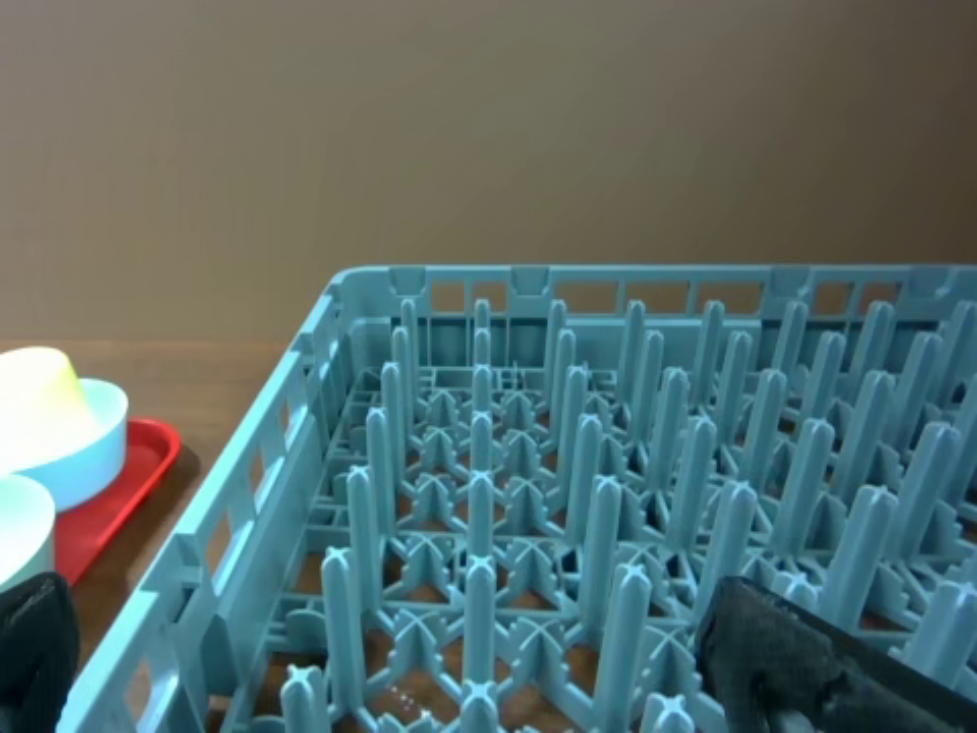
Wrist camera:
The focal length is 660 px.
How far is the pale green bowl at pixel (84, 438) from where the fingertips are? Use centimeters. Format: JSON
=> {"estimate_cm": 37.4}
